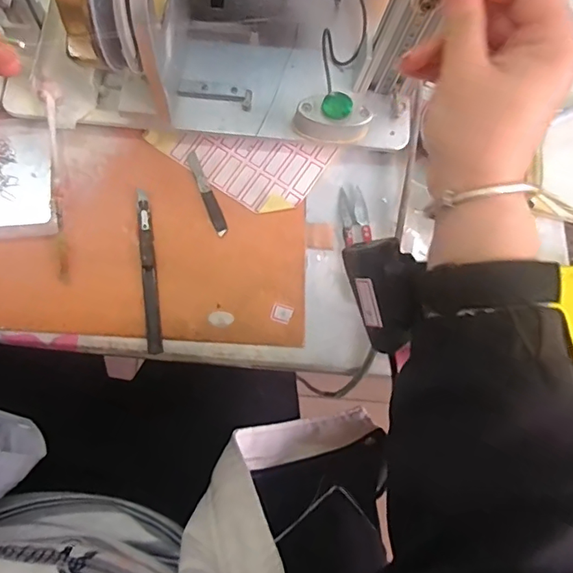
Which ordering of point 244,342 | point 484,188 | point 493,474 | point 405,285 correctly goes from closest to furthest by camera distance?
point 493,474
point 484,188
point 405,285
point 244,342

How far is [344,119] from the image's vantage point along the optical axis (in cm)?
38.6

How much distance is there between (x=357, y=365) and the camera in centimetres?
39.8

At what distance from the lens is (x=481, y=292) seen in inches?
11.00

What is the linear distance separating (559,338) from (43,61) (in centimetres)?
42.2

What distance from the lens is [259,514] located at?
0.366 m

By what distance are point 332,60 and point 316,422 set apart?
0.360 meters

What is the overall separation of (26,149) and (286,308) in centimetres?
26.5

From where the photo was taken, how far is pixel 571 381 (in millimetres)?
263

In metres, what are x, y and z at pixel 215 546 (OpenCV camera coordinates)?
(-0.051, 0.176, 0.337)

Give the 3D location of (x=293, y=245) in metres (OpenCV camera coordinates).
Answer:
(0.004, -0.035, 0.404)

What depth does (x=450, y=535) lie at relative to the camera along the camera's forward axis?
251 millimetres

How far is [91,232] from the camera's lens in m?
0.382

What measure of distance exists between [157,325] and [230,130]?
0.576 feet

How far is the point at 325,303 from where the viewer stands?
15.86 inches

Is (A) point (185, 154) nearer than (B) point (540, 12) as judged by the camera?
No

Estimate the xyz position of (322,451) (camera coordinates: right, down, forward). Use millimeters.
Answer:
(33, 165, 512)

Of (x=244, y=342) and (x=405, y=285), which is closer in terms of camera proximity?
(x=405, y=285)

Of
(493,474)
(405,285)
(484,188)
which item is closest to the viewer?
(493,474)

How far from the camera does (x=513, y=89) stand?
25.9cm

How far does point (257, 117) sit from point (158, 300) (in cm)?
17.6

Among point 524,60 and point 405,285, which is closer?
point 524,60

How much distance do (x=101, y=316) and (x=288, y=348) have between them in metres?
0.151
